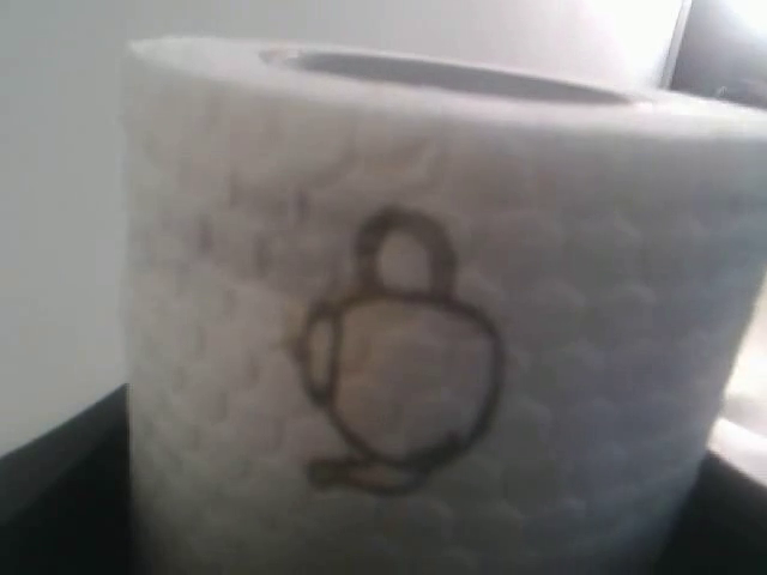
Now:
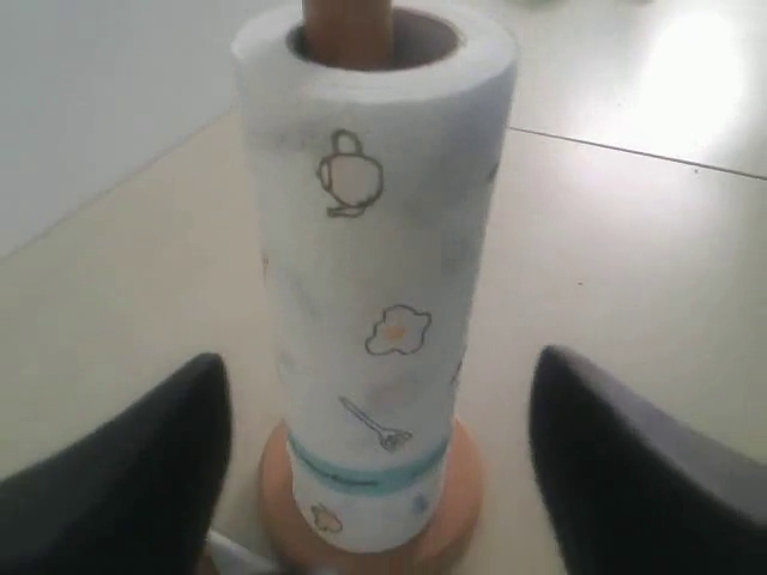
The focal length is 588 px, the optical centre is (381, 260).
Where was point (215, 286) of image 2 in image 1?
out of view
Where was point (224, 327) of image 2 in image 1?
out of view
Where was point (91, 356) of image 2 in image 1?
out of view
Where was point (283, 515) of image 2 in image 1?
out of view
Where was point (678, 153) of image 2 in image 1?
out of view
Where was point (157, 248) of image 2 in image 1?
out of view
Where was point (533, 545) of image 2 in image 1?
out of view
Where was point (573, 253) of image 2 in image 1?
out of view
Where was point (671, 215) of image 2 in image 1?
out of view
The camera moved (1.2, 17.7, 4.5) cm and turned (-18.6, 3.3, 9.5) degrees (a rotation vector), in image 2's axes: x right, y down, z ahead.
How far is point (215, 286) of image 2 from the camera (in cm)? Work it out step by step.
Match in image 1: out of view, so can't triangulate
Depth by eye ≈ 47.6 cm
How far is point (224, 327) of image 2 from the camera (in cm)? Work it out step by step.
Match in image 1: out of view, so can't triangulate
Depth by eye ≈ 44.3 cm
